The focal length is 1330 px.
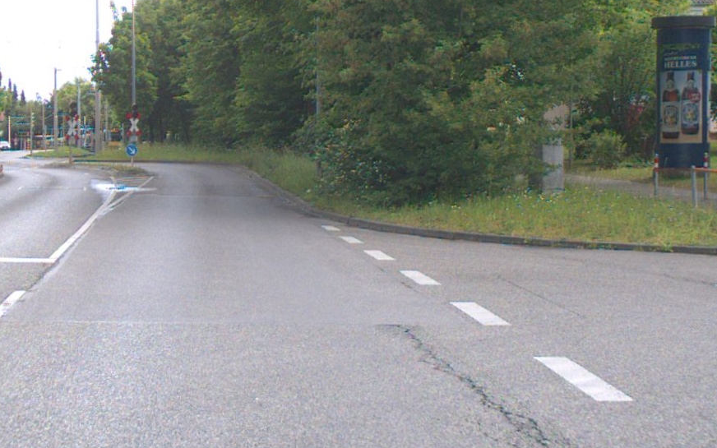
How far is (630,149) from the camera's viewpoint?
4546 cm

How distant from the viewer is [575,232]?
21.2 m

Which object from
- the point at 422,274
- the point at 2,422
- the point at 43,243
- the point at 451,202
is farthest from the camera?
the point at 451,202

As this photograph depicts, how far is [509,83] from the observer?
24776 mm

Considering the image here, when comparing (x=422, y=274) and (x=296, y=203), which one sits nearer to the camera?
(x=422, y=274)

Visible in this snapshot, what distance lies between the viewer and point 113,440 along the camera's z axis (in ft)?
22.2

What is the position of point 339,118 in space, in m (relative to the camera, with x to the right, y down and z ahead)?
(-0.47, -2.40, 31.69)

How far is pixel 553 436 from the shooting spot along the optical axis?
7101 mm

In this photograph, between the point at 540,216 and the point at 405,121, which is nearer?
the point at 540,216

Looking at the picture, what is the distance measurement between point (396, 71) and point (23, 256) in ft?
39.3

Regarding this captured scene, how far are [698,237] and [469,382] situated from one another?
473 inches

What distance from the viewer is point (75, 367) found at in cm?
876

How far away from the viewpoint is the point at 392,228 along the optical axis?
2346 centimetres

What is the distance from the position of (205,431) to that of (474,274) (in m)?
8.47

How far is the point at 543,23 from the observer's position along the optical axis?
2468cm

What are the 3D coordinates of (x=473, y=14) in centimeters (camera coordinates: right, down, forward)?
(216, -377, 2518)

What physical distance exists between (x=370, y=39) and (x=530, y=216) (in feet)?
20.3

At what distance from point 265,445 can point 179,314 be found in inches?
185

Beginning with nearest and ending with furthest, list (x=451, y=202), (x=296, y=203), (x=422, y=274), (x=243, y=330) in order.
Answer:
(x=243, y=330) → (x=422, y=274) → (x=451, y=202) → (x=296, y=203)

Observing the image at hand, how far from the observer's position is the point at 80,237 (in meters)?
19.7

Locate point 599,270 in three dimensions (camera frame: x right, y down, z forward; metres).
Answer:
(2.84, 0.50, 16.16)

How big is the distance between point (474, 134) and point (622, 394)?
56.7 feet

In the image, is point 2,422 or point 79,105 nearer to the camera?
point 2,422
